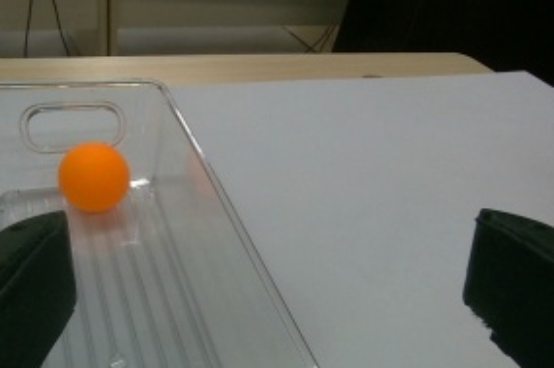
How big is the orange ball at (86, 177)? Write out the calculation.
Physical span ≈ 3.8 cm
Edge pixels: (59, 177), (129, 177)
Apparent span = 129 - 59 = 70 px
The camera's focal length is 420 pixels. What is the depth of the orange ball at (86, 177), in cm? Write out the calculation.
Depth = focal length × physical span / apparent span = 420 × 3.8 / 70 = 22.8 cm
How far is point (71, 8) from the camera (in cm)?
131.3
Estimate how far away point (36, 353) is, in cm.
7.4
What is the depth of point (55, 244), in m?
0.08
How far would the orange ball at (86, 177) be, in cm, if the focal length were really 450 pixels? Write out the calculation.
Depth = focal length × physical span / apparent span = 450 × 3.8 / 70 = 24.4 cm
